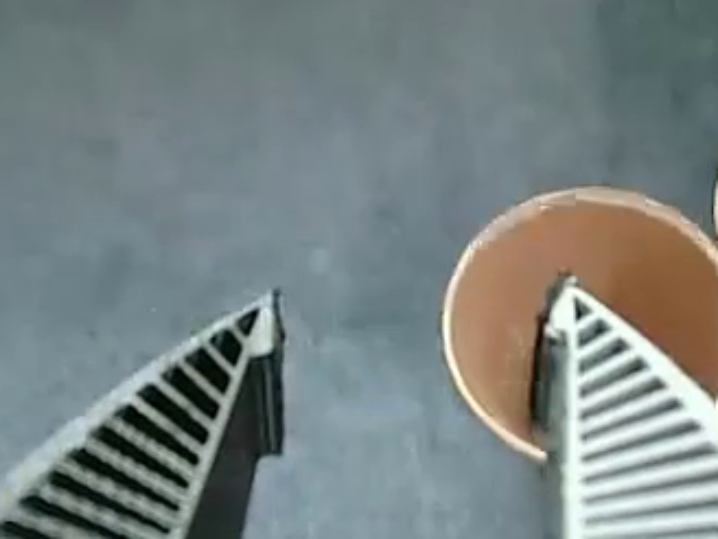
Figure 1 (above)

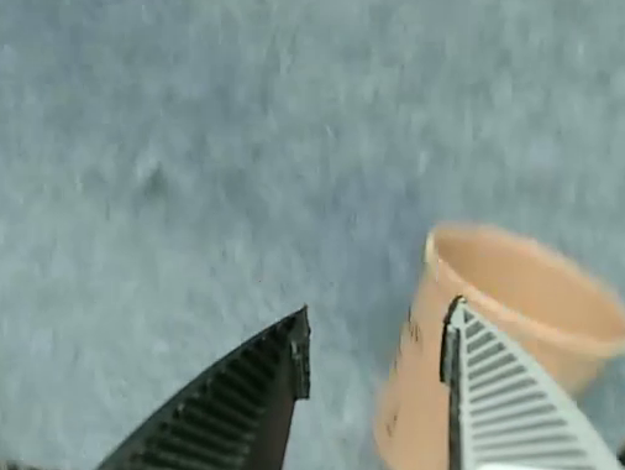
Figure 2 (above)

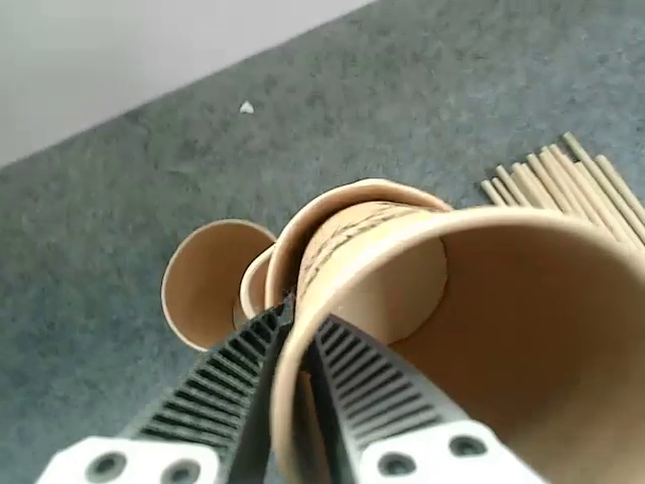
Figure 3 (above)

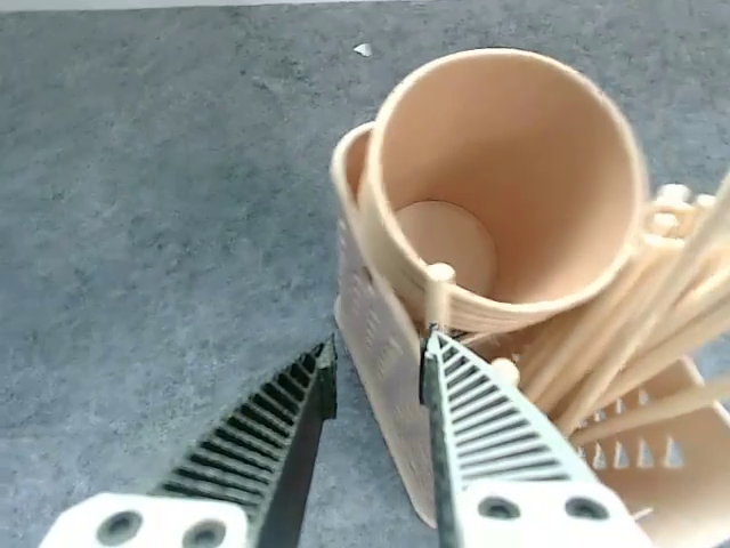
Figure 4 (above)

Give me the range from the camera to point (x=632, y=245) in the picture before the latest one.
~29.3 centimetres

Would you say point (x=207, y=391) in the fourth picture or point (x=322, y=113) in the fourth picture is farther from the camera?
Point (x=322, y=113) in the fourth picture

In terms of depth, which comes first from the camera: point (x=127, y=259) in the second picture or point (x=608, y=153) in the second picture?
Point (x=608, y=153) in the second picture

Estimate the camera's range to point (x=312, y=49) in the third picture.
~38.1 centimetres

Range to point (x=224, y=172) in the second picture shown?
~25.8 centimetres

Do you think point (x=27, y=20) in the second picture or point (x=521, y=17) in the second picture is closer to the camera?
Point (x=521, y=17) in the second picture

